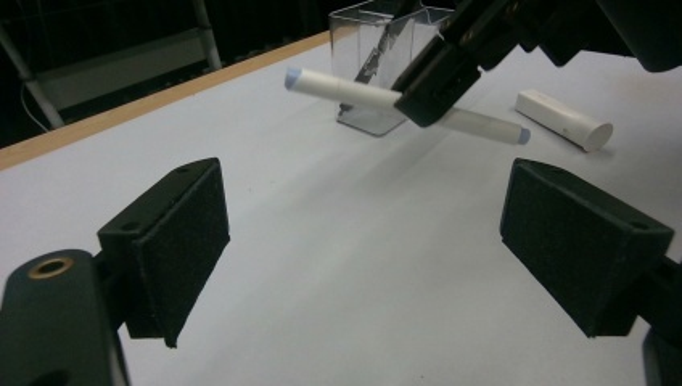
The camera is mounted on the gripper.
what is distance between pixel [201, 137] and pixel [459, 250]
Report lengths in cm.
26.7cm

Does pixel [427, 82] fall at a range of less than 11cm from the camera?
nope

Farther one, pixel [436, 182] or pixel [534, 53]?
pixel [534, 53]

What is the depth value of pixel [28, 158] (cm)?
36.5cm

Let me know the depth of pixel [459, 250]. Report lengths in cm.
22.2cm

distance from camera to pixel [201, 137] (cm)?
35.0cm

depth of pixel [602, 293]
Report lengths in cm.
6.9cm

